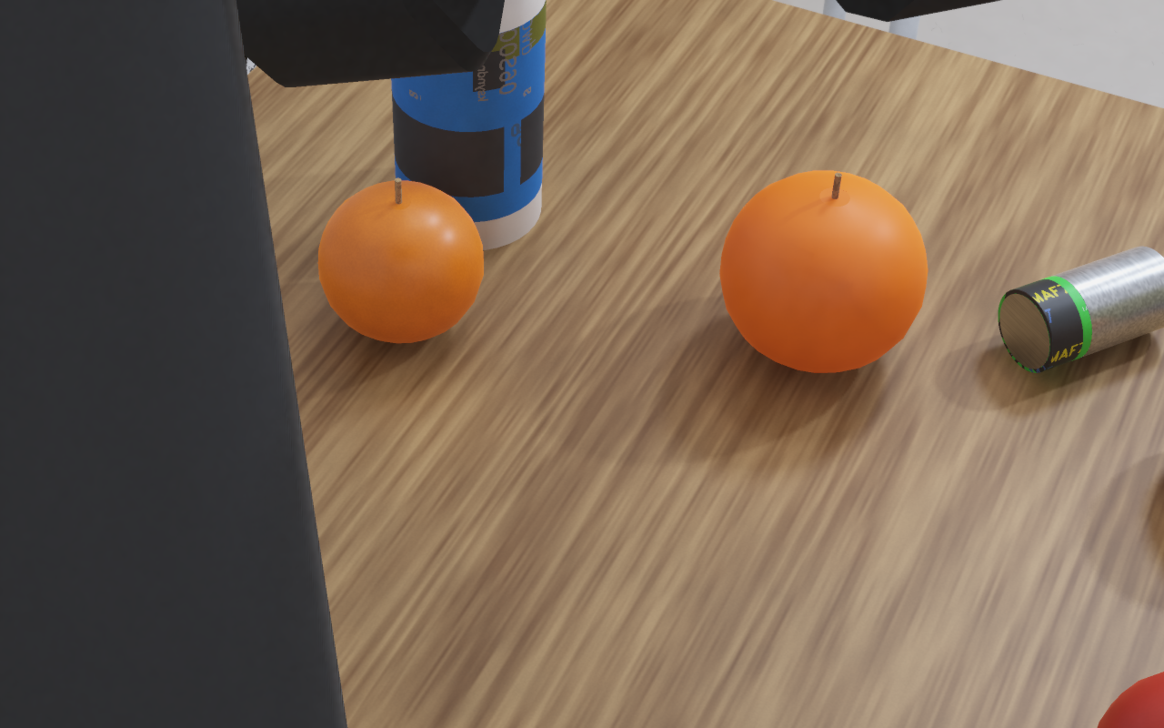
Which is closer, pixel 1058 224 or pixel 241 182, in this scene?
pixel 241 182

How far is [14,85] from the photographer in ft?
0.758

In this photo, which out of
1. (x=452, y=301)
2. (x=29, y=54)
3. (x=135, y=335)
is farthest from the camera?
(x=452, y=301)

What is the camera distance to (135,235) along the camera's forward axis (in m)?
0.247

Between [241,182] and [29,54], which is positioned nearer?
[29,54]

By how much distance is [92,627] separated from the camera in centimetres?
26.9

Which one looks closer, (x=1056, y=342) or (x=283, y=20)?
(x=283, y=20)

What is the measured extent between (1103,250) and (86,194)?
0.606 metres

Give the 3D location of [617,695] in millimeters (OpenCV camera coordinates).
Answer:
(11, 106, 607)

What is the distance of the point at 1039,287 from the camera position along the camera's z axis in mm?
711

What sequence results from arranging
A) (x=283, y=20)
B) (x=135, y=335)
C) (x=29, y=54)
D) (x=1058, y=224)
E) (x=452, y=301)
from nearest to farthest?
(x=29, y=54)
(x=135, y=335)
(x=283, y=20)
(x=452, y=301)
(x=1058, y=224)

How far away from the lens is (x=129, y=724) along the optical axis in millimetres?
278

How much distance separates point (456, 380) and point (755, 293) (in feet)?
0.383

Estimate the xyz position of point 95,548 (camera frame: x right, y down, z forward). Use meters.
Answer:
(-0.068, 0.026, 0.263)

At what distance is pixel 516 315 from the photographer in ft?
2.422

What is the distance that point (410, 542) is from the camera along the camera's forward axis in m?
0.651

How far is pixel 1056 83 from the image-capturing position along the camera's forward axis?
86.6 centimetres

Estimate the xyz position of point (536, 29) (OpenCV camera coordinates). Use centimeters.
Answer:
(-1.7, -12.5, 71.3)

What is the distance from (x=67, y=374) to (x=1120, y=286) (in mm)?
538

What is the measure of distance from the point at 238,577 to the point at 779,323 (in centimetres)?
42.4

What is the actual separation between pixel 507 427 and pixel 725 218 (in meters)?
0.152

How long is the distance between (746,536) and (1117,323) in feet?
0.563

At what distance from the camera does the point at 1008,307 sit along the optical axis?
72.1cm
